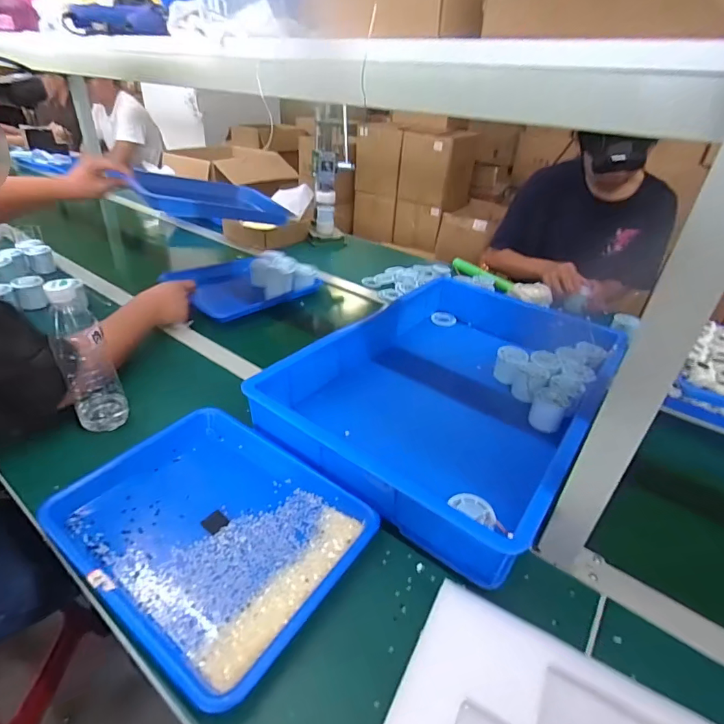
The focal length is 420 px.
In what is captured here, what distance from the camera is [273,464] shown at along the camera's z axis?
0.590 m

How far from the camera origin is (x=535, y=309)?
0.897 metres

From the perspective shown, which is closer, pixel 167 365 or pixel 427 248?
pixel 167 365

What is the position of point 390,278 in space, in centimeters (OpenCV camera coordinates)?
(7.8, -22.8, 116.0)

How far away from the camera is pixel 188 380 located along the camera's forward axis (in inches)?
29.30

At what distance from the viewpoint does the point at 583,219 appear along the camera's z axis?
1.264m

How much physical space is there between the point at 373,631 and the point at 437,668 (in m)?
0.073

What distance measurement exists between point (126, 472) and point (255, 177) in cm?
207.4

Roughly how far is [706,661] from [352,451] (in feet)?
1.521

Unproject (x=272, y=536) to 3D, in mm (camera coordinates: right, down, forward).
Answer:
(-106, 207, 503)

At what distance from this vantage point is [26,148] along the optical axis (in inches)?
78.29

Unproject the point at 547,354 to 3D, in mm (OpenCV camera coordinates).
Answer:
(343, -13, 784)

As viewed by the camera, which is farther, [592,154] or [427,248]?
[427,248]

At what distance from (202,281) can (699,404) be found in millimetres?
1039

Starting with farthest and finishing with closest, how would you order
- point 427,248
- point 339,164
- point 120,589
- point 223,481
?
point 427,248 > point 339,164 > point 223,481 > point 120,589

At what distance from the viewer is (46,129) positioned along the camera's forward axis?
6.811 feet

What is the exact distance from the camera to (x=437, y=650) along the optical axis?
1.274ft

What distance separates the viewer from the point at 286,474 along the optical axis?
0.577 meters

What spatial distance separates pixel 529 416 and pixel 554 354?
5.93 inches

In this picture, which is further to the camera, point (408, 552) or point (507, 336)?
point (507, 336)

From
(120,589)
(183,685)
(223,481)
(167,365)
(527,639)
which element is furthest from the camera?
(167,365)

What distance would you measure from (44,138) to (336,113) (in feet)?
5.662

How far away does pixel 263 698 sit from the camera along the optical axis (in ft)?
1.205
